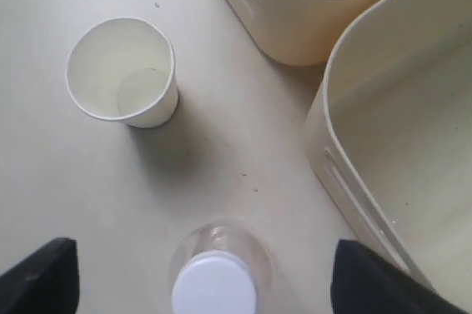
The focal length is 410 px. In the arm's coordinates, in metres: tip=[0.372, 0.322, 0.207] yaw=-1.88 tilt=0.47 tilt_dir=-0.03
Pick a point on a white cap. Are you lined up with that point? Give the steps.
White cap: pixel (213, 297)
Where the gripper would land: (240, 222)
Error right in the image ≈ -0.006 m
Error up in the image ≈ -0.025 m
Image right, in the arm's axes = (cos(yaw), sin(yaw)) = (cos(-1.88), sin(-1.88)) = (-0.304, -0.953)
Image up, in the arm's axes = (-sin(yaw), cos(yaw)) = (0.953, -0.304)
Move = error right × image right + error up × image up = -0.006 × (-0.304, -0.953) + (-0.025) × (0.953, -0.304) = (-0.022, 0.013) m
Target = tip + move = (0.372, 0.322) + (-0.022, 0.013) = (0.350, 0.335) m
Distance to move = √((-0.022)² + 0.013²) = 0.026 m
Lined up (within 0.02 m)? 0.026 ≥ 0.02, so no
